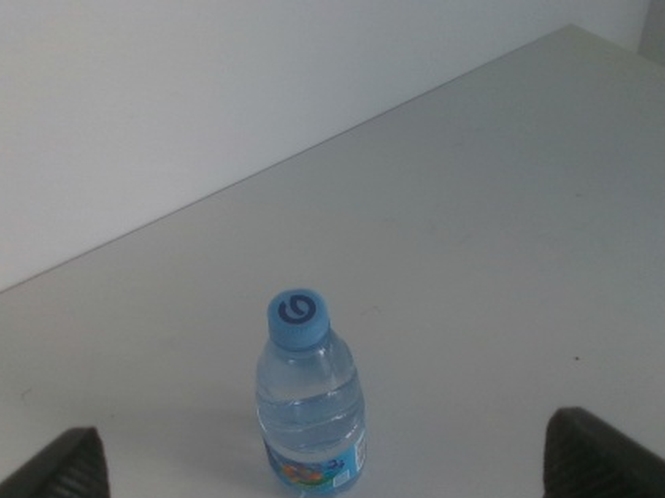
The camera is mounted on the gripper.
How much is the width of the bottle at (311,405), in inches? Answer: 2.4 inches.
